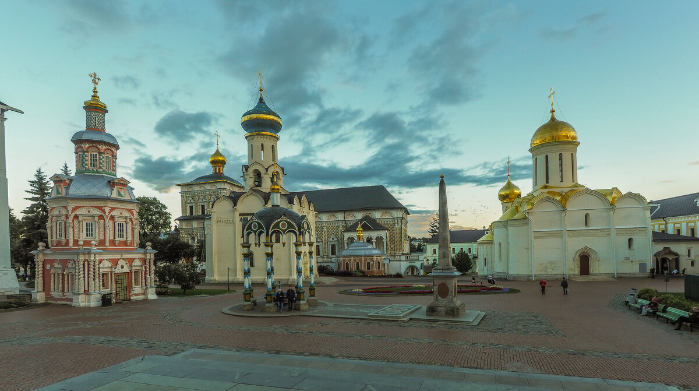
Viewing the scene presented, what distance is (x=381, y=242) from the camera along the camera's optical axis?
178ft

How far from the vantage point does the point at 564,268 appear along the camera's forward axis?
3325 cm

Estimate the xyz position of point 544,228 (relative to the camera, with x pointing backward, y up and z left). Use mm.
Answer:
(-34031, -3090, -18134)

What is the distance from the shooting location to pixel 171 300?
2384 cm

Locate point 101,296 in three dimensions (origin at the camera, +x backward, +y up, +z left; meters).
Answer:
(-21.88, -6.06, 14.86)

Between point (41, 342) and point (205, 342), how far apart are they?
5.82m

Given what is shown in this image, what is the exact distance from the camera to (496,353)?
10.2 meters

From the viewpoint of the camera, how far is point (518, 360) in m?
9.49

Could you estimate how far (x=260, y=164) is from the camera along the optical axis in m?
38.3

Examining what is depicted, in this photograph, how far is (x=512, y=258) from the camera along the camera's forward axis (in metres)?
34.4

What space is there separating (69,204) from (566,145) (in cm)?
4181

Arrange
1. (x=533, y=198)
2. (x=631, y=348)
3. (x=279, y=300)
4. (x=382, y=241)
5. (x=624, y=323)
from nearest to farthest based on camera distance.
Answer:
(x=631, y=348), (x=624, y=323), (x=279, y=300), (x=533, y=198), (x=382, y=241)

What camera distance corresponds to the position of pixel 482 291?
2512 centimetres

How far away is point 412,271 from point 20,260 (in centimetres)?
4532

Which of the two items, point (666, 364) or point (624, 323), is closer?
point (666, 364)

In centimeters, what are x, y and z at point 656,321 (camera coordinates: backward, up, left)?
(-1444, -499, -1213)

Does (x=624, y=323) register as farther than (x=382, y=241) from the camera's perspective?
No

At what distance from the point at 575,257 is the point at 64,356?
121 ft

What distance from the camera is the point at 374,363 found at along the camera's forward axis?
9.17 meters

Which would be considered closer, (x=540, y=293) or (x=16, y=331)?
(x=16, y=331)

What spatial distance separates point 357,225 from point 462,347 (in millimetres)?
43470

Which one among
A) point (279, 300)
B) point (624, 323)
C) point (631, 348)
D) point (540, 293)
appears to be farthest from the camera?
point (540, 293)

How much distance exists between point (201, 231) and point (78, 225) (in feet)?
114
